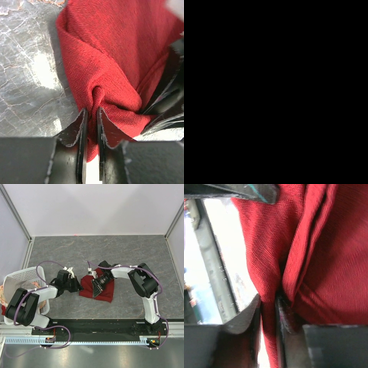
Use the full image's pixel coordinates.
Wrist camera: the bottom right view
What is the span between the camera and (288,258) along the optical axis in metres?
0.109

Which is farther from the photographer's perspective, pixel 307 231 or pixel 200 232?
pixel 200 232

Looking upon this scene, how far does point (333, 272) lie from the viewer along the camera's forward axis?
0.100 m

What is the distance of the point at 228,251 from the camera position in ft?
0.779

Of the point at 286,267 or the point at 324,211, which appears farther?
the point at 286,267

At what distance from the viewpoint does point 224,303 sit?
0.318 metres

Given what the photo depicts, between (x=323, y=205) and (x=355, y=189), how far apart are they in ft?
0.055

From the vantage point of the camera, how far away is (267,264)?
0.109 meters

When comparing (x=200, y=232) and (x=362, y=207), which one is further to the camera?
(x=200, y=232)

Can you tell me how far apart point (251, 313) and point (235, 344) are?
0.048 meters

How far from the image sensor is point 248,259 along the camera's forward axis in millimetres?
113

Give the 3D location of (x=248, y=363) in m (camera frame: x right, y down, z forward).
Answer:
(-0.012, 0.039, 0.066)

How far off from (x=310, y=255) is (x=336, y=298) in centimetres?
3.4

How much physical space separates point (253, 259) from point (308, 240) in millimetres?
41

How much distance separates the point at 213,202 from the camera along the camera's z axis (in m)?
0.236

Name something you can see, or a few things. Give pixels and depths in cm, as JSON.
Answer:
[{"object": "napkin", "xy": [333, 260], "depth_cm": 9.8}]

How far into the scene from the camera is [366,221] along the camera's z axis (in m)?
0.080

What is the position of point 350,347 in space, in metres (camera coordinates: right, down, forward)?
(0.015, 0.015, 0.032)
